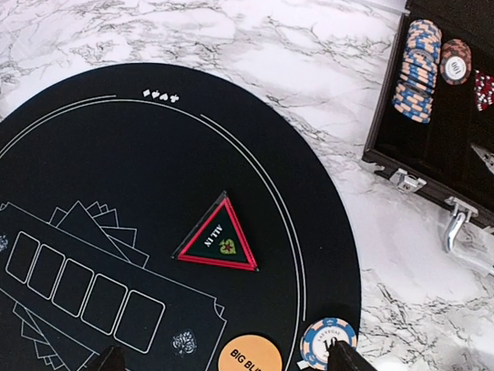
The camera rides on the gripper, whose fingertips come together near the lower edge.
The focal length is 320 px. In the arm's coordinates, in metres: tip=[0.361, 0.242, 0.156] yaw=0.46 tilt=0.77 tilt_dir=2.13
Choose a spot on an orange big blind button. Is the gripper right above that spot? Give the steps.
Orange big blind button: at (251, 361)
Going straight down, the gripper lands at: (244, 328)
Error right in the picture ≈ 0.004 m
Error up in the picture ≈ -0.026 m
Picture right, in the arm's axes = (cos(yaw), sin(yaw)) = (cos(0.46), sin(0.46)) = (0.896, 0.444)
Picture up, in the arm's axes = (-sin(yaw), cos(yaw)) = (-0.444, 0.896)
Move = error right × picture right + error up × picture up = 0.004 × (0.896, 0.444) + (-0.026) × (-0.444, 0.896) = (0.015, -0.022) m
Target = tip + move = (0.361, 0.242) + (0.015, -0.022) = (0.376, 0.220) m
Distance to move = √(0.015² + (-0.022)²) = 0.027 m
Lined up (within 0.02 m)? 0.027 ≥ 0.02, so no
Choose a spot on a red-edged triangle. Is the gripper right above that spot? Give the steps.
Red-edged triangle: at (216, 242)
Going straight down, the gripper lands at: (244, 328)
Error right in the picture ≈ -0.021 m
Error up in the picture ≈ 0.067 m
Picture right, in the arm's axes = (cos(yaw), sin(yaw)) = (cos(0.46), sin(0.46)) = (0.896, 0.444)
Picture up, in the arm's axes = (-sin(yaw), cos(yaw)) = (-0.444, 0.896)
Move = error right × picture right + error up × picture up = -0.021 × (0.896, 0.444) + 0.067 × (-0.444, 0.896) = (-0.049, 0.051) m
Target = tip + move = (0.361, 0.242) + (-0.049, 0.051) = (0.312, 0.293) m
Distance to move = √((-0.049)² + 0.051²) = 0.071 m
Lined up (within 0.02 m)? 0.071 ≥ 0.02, so no
